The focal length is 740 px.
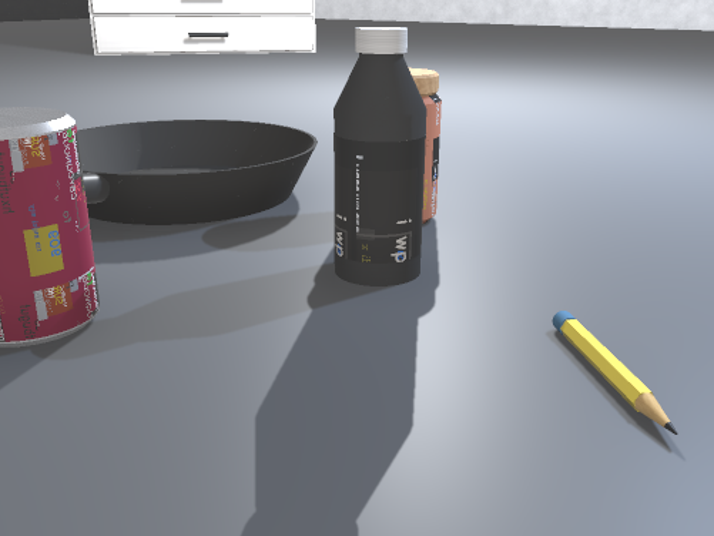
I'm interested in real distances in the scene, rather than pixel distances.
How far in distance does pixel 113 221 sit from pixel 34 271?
219mm

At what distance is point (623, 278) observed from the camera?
1.550 ft

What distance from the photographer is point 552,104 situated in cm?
118.4

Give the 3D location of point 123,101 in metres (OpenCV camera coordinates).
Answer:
(-0.370, -0.262, 1.184)

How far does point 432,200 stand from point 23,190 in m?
0.308

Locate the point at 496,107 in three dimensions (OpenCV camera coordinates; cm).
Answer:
(21.5, -24.7, 115.2)

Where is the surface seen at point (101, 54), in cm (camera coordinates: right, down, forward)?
(-67.0, -56.0, 197.0)

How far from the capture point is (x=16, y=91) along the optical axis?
1.286 m

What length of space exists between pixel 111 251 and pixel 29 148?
0.174 m

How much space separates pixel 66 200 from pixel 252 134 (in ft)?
1.272

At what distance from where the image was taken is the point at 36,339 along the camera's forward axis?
375 mm

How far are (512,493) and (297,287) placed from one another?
220 millimetres

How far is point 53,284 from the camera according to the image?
372 millimetres

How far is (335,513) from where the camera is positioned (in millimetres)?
258

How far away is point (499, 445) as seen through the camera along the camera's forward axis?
0.977ft

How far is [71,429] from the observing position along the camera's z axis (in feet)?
1.005

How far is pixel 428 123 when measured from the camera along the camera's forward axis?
54.3 cm

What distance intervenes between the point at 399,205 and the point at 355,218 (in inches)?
1.08
